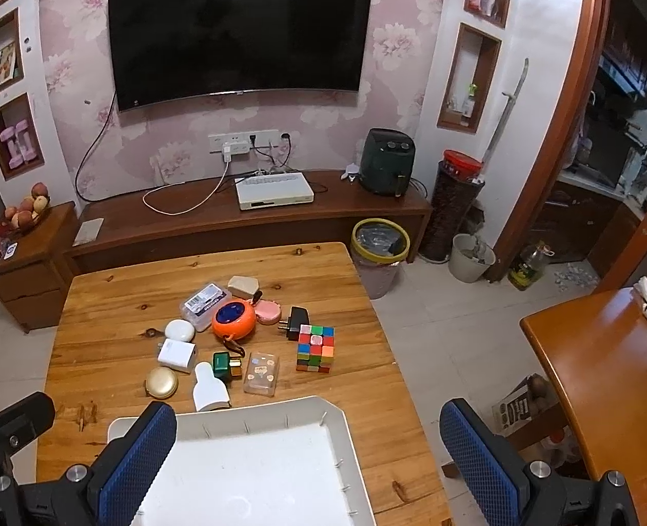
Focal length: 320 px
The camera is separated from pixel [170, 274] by 61.4 centimeters.
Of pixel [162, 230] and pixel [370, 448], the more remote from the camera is pixel [162, 230].
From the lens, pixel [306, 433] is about 41.1 centimeters away.
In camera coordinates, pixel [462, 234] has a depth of 169.3 centimeters.
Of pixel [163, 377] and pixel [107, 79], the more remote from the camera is pixel [107, 79].
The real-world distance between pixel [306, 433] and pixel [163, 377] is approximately 24.0 centimeters.
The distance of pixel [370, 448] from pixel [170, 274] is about 51.3 centimeters.
